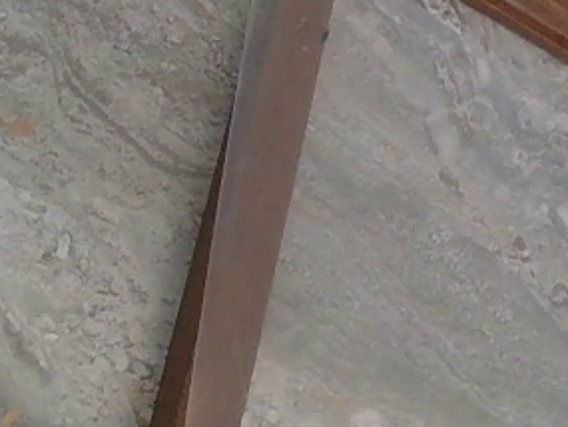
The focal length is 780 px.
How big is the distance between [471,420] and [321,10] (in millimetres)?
131

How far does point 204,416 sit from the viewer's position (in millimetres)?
186

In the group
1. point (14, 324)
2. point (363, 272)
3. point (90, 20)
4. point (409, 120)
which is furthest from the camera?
point (409, 120)

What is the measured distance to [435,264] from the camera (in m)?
0.238

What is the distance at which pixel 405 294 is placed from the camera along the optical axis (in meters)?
0.230

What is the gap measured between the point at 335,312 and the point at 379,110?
65 millimetres

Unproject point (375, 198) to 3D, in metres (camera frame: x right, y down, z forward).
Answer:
(0.027, -0.004, 0.232)

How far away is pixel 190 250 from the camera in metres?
0.199

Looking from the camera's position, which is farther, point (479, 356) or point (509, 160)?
point (509, 160)

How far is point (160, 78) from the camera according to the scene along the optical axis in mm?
206

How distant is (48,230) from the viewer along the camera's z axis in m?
0.182

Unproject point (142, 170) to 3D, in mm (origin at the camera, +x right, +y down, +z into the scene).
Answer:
(-36, -11, 197)

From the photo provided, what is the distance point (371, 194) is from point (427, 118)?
0.036m

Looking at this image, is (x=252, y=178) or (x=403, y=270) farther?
(x=403, y=270)

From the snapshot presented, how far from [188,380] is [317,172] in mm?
72

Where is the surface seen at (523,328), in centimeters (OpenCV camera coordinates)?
(7.7, 3.7, 25.0)

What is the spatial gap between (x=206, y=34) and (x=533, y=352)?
0.142 m

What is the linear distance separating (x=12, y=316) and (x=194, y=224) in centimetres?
5.0

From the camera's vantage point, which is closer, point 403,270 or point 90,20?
point 90,20

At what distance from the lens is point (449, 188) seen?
0.247 m

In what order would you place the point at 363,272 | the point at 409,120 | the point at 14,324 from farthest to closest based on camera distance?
the point at 409,120
the point at 363,272
the point at 14,324

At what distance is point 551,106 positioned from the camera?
0.281 metres

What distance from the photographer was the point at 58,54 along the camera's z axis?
0.633 feet
